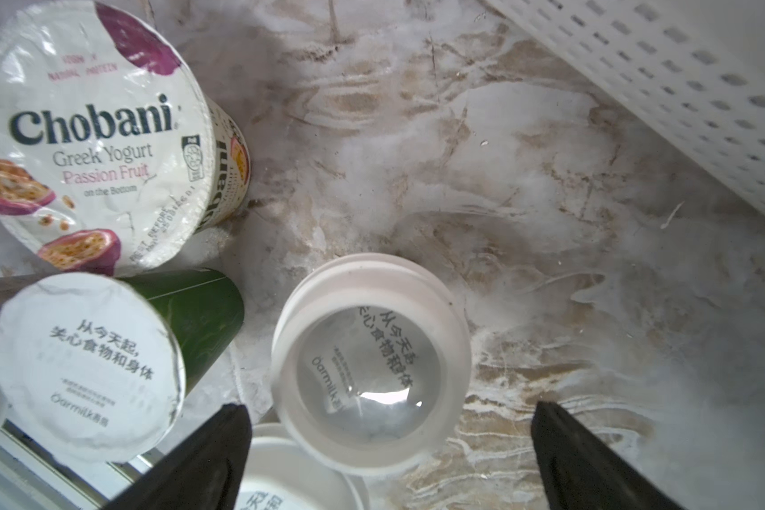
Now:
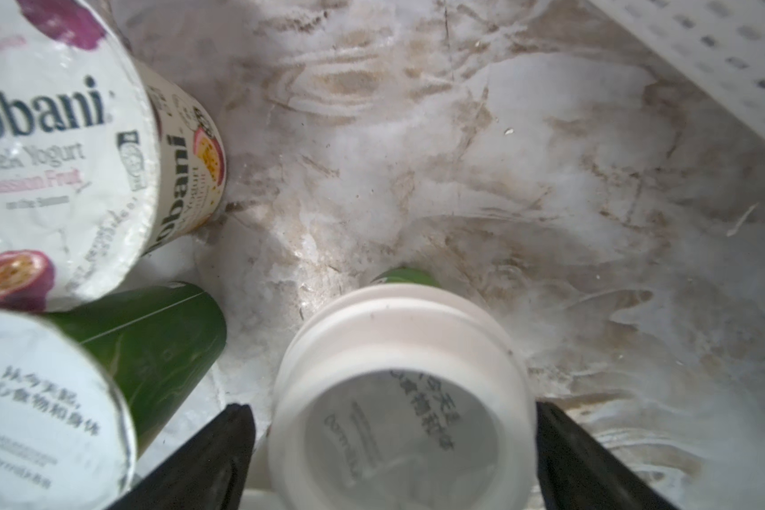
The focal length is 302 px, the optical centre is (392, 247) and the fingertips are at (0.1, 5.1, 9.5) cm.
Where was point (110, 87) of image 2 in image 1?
[179, 102]
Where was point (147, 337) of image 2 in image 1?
[189, 303]
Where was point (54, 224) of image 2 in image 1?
[123, 208]
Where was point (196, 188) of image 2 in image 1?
[230, 184]
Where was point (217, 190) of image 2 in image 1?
[243, 188]
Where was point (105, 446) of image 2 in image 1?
[157, 388]
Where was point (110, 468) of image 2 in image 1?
[161, 405]
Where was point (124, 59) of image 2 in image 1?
[193, 82]
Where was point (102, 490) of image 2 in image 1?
[152, 425]
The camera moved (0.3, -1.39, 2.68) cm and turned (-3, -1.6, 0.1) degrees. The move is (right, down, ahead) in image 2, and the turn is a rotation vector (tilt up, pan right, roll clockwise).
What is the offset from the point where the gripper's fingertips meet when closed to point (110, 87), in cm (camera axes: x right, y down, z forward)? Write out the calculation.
In image 1: (179, 102)
Lens distortion: small
Without the rotation = (179, 102) rotated by (3, 1.6, -0.1) degrees = (186, 85)
Shift in x = 186 − 110 = 76 px
Pixels from centre = 186 − 392 = -206 px
Depth = (focal length × move right − pixels from centre × move ahead) / shift = (302 × 0.3 − (-206) × 2.68) / 76 = (90.6 − (-552.08)) / 76 = 642.68 / 76 = 8.5 cm
Right of the camera ≈ -7.9 cm
Down from the camera ≈ -4.2 cm
From the fingertips = (right, down, depth) − fingertips = (-7.9, -4.2, 8.5) − (0.1, 5.1, 9.5) = (-8.0, -9.3, -1.0) cm
Between the fingers? no
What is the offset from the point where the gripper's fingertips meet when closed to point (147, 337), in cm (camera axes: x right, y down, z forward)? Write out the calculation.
In image 1: (189, 303)
Lens distortion: small
Without the rotation = (189, 303) rotated by (3, 1.6, -0.1) degrees = (203, 286)
Shift in x = 203 − 147 = 56 px
Pixels from centre = 203 − 392 = -189 px
Depth = (focal length × move right − pixels from centre × move ahead) / shift = (302 × 0.3 − (-189) × 2.68) / 56 = (90.6 − (-506.52)) / 56 = 597.12 / 56 = 10.7 cm
Right of the camera ≈ -8.7 cm
Down from the camera ≈ 3.0 cm
From the fingertips = (right, down, depth) − fingertips = (-8.7, 3.0, 10.7) − (0.1, 5.1, 9.5) = (-8.8, -2.1, 1.2) cm
Between the fingers? no
